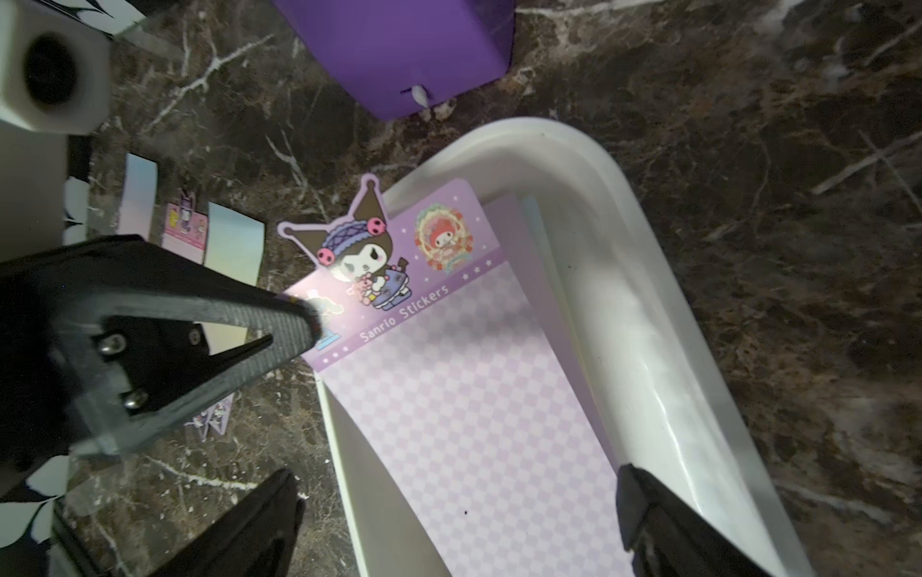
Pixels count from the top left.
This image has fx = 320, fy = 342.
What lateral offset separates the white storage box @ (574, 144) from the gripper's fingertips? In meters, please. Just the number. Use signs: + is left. -0.041
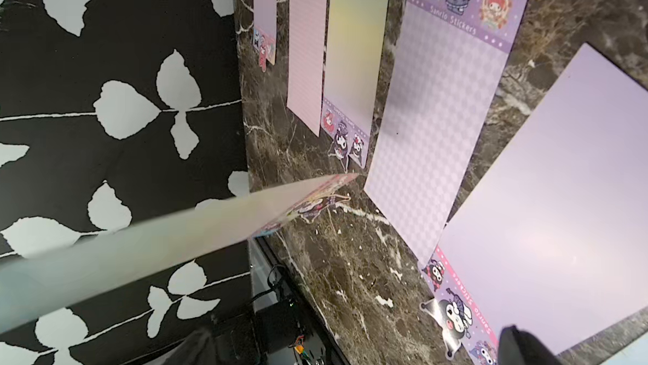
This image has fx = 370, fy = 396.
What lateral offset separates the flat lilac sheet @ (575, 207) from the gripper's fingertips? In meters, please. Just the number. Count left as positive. -0.112
